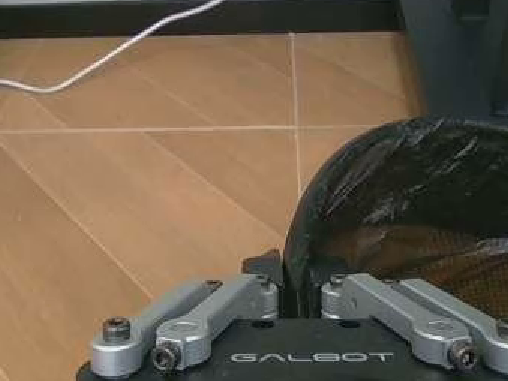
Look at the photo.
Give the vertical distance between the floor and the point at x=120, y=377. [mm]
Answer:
355 millimeters
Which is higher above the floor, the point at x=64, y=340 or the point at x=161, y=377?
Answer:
the point at x=161, y=377
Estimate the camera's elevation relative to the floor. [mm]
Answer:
494 millimeters
